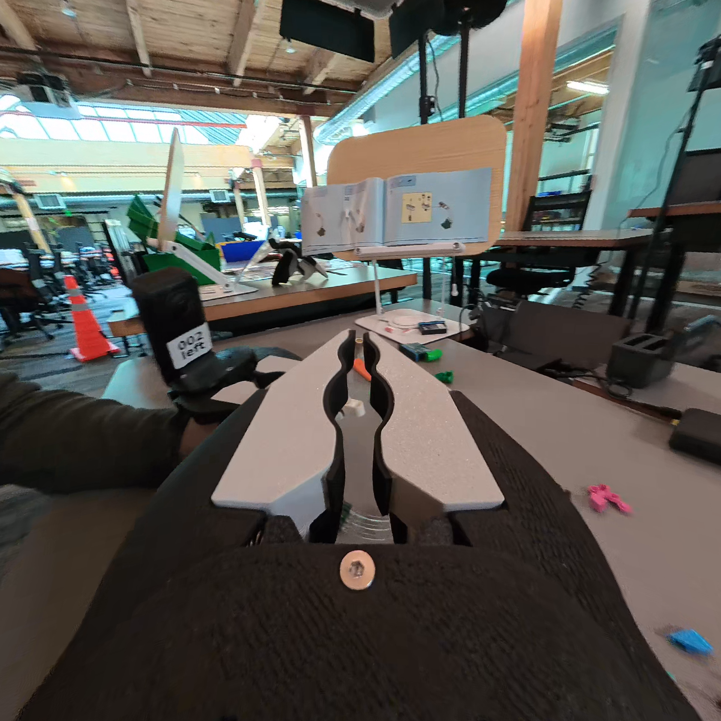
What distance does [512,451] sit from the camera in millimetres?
76

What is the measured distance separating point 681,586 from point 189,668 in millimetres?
277

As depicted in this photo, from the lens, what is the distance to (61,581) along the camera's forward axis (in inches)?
8.43

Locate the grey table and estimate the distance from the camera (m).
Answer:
(527,421), 0.339 m

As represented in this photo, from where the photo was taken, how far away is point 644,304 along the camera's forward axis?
9.131 feet

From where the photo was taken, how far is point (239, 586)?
4.8 cm

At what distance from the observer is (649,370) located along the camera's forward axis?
1.197 ft

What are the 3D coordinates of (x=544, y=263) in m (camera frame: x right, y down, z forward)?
(1.021, -0.537, 1.680)

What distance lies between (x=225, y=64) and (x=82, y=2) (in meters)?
1.814

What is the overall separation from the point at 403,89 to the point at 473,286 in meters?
4.488

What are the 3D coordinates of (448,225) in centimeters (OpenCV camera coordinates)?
(16.5, -25.3, 56.6)

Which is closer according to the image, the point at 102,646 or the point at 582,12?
the point at 102,646

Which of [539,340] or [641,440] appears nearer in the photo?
[641,440]

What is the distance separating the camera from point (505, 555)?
0.055m

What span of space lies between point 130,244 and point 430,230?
1733 millimetres

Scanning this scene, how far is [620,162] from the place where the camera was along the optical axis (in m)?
2.954

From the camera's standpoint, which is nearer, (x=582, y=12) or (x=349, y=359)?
(x=349, y=359)

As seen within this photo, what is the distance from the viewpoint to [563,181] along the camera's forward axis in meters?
3.781
